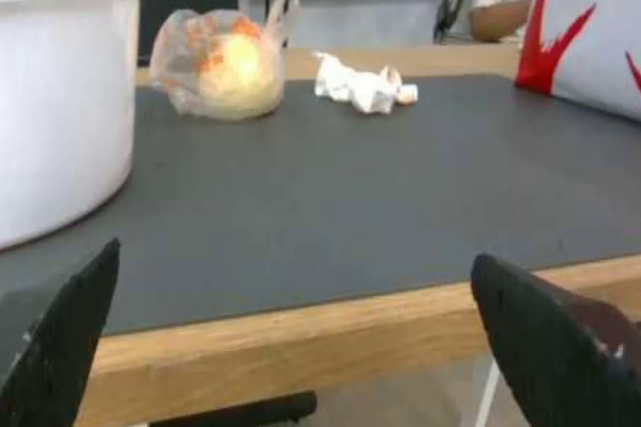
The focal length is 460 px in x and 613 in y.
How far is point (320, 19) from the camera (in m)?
3.087
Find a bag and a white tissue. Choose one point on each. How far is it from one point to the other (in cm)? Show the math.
Bag: pixel (216, 62), depth ≈ 40.0 cm
White tissue: pixel (374, 93), depth ≈ 43.8 cm
Gap in the image plane ≈ 14.6 cm
Depth gap = 43.8 − 40.0 = 3.8 cm
Distance = √(gap in the image plane² + depth gap²) = √(14.6² + 3.8²) = 15.1 cm
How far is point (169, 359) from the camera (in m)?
0.173
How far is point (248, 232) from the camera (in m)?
0.247
